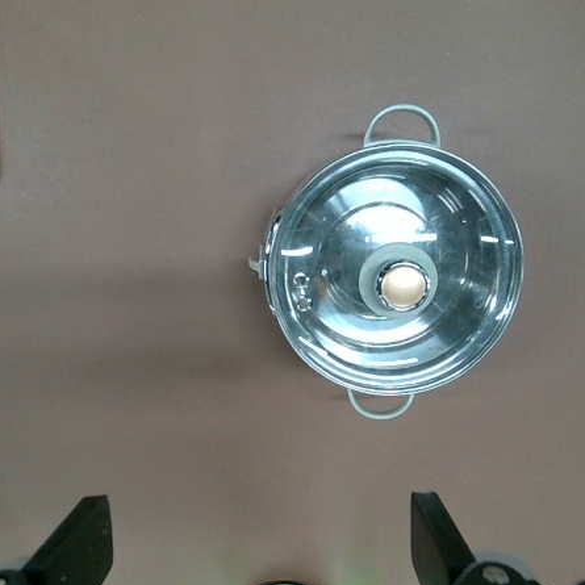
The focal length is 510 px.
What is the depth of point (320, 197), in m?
0.495
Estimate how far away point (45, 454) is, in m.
0.685
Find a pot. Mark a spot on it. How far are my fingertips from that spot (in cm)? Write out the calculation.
Where the fingertips would meet: at (261, 502), depth ≈ 16.4 cm
Pot: at (389, 262), depth ≈ 44.1 cm
Ahead = object depth - fingertip depth = 44.1 - 16.4 = 27.7 cm
Right of the fingertips ≈ 9.3 cm
Down from the fingertips ≈ -10.8 cm
Total distance = √(ahead² + right² + down²) = √(27.7² + 9.3² + (-10.8)²) = 31.2 cm
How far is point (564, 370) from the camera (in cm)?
63.2
